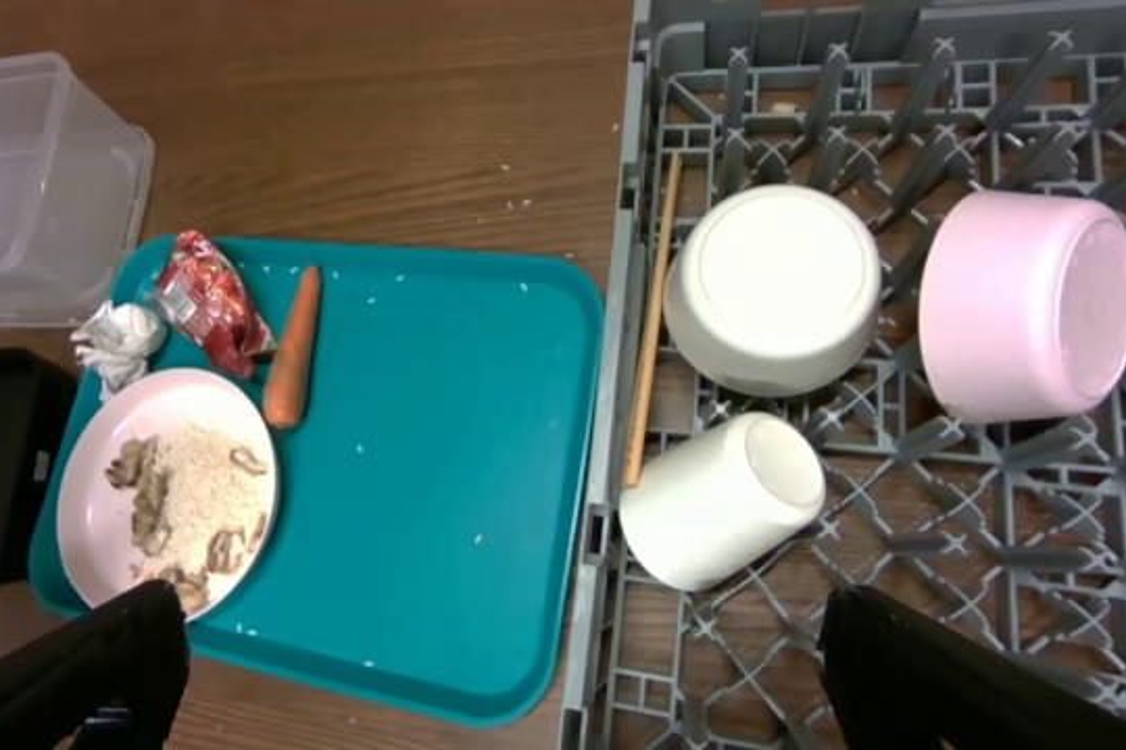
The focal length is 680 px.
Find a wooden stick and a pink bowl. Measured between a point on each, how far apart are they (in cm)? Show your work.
Wooden stick: pixel (674, 163), depth: about 45.7 cm
Pink bowl: pixel (1033, 278), depth: about 29.0 cm
Gap in the image plane: about 15.2 cm
Depth gap = 45.7 - 29.0 = 16.7 cm
Straight-line distance = sqrt(gap in the image plane^2 + depth gap^2) = sqrt(15.2^2 + 16.7^2) = 22.6 cm
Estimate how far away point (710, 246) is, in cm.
35.9
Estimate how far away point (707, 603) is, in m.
0.388
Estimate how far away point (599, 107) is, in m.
0.509
